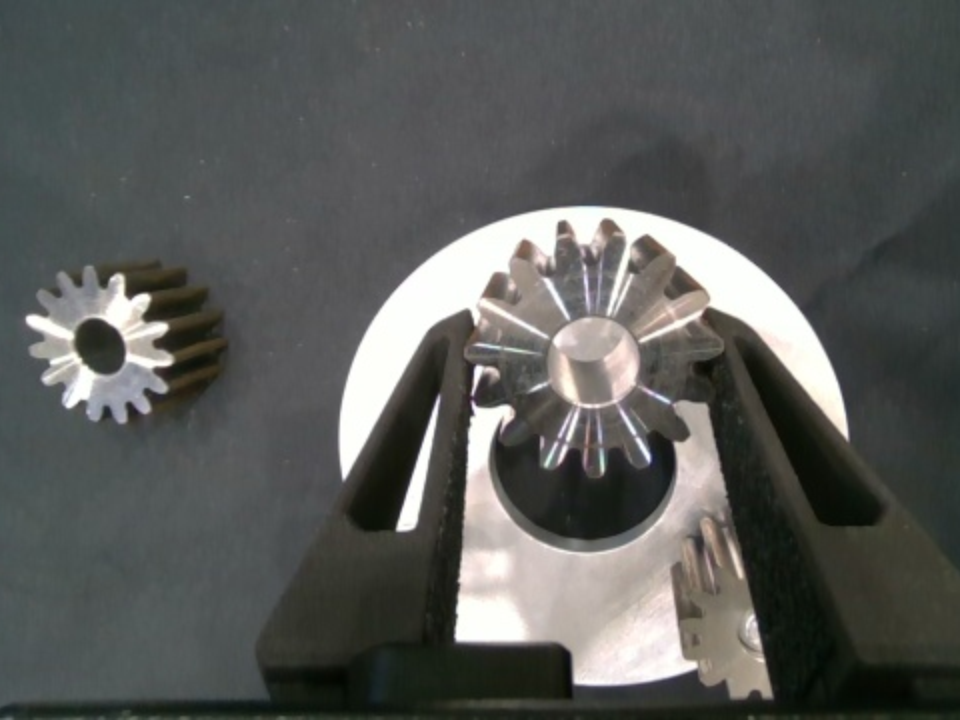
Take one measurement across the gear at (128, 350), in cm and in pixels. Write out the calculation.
Actual span ≈ 3.7 cm
Opposite edges: (117, 266), (136, 411)
Span in the image = √((136 - 117)² + (411 - 266)²) = 146 px
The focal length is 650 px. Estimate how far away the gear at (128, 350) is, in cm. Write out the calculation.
Depth = focal length × actual span / span in the image = 650 × 3.7 / 146 = 16.5 cm
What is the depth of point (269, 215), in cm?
18.1
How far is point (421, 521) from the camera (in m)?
0.078
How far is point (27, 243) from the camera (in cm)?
19.4
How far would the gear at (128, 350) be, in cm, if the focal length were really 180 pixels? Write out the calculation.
Depth = focal length × actual span / span in the image = 180 × 3.7 / 146 = 4.6 cm
